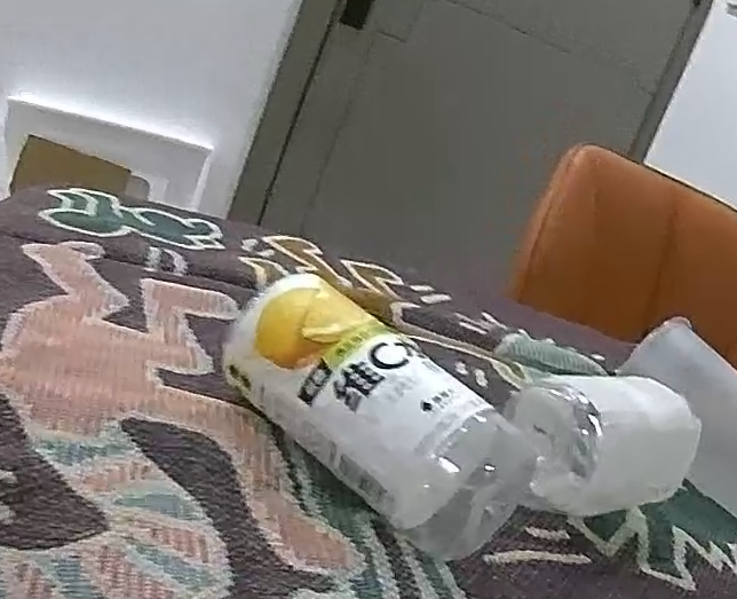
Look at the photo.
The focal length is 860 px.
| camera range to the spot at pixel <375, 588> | 29 centimetres |
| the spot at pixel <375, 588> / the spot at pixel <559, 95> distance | 174 centimetres |
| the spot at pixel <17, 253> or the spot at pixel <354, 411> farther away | the spot at pixel <17, 253> |
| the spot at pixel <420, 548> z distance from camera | 31 centimetres |
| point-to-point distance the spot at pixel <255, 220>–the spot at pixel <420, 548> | 159 centimetres |
